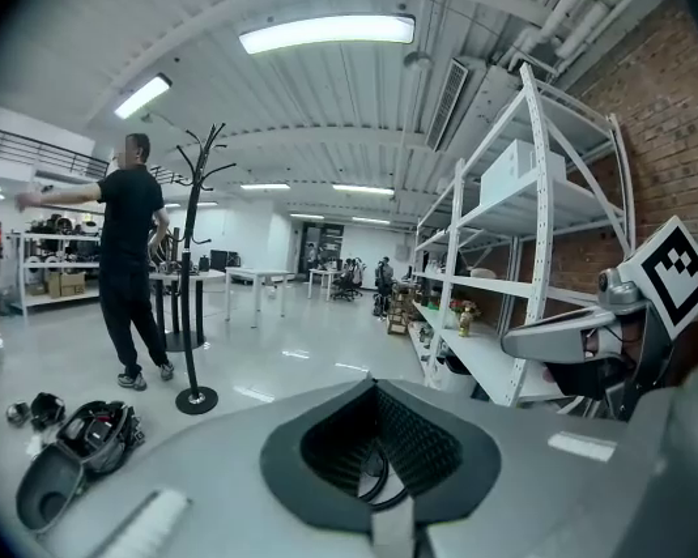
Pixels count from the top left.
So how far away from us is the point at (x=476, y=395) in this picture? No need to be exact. Roughly 3 feet.
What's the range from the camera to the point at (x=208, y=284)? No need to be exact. Roughly 16 feet.
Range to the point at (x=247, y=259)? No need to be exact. Roughly 18 feet.
